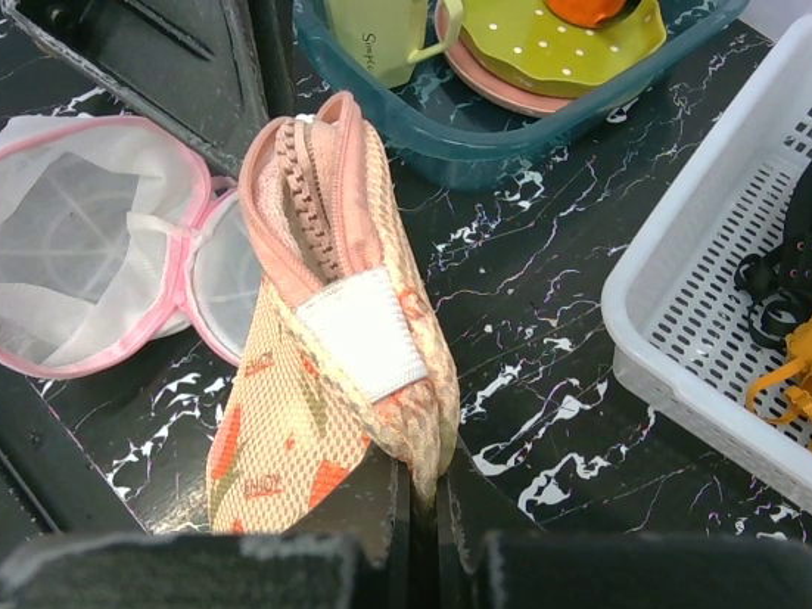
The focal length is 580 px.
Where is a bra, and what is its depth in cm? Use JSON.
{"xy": [99, 244], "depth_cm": 41.8}
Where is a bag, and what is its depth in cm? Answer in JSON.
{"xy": [348, 369], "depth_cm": 10.3}
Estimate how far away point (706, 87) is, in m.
0.534
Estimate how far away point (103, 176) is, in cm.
39.8
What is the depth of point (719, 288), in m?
0.442
